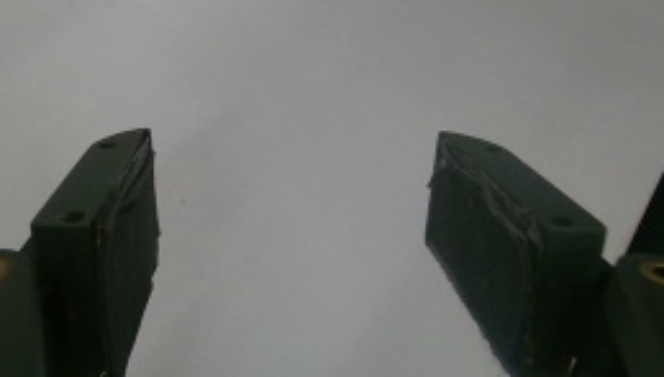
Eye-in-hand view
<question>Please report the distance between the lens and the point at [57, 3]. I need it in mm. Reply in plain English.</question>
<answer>The camera is separated from the point at [57, 3] by 194 millimetres.</answer>
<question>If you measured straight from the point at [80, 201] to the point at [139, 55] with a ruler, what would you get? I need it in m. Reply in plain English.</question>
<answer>Measured point to point, the point at [80, 201] and the point at [139, 55] are 0.134 metres apart.</answer>
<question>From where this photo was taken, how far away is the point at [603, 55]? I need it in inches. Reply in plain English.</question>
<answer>The point at [603, 55] has a depth from the camera of 11.1 inches.</answer>
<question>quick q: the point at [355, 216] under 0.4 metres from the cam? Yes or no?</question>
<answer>Yes</answer>
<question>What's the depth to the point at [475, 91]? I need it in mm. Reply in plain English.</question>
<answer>The distance from the camera to the point at [475, 91] is 246 millimetres.</answer>
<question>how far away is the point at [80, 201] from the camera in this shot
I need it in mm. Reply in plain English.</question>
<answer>From the lens, the point at [80, 201] is about 78 millimetres away.</answer>
